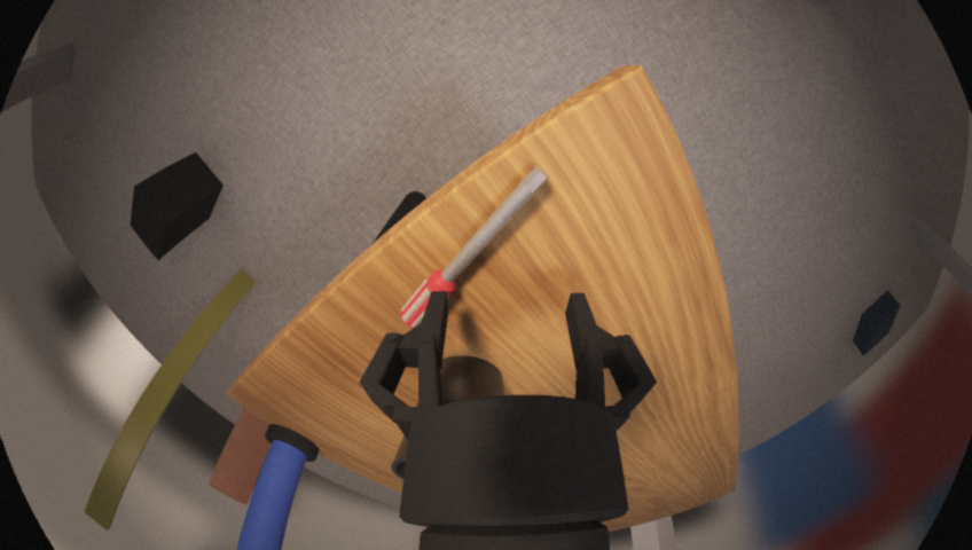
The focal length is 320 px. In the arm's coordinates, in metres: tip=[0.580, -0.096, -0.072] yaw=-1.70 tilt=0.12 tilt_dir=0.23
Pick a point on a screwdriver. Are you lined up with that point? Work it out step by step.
Screwdriver: at (471, 249)
Spot straight below the gripper: (508, 273)
Error right in the picture: about -0.019 m
Error up in the picture: about 0.023 m
Picture right, in the arm's axes = (cos(yaw), sin(yaw)) = (cos(-1.70), sin(-1.70)) = (-0.129, -0.992)
Picture up, in the arm's axes = (-sin(yaw), cos(yaw)) = (0.992, -0.129)
Move = error right * picture right + error up * picture up = -0.019 * (-0.129, -0.992) + 0.023 * (0.992, -0.129) = (0.025, 0.016) m
Target = tip + move = (0.580, -0.096) + (0.025, 0.016) = (0.605, -0.080) m
Length of the move = sqrt(0.025^2 + 0.016^2) = 0.030 m
Lined up (within 0.02 m)? 0.030 >= 0.02, so no
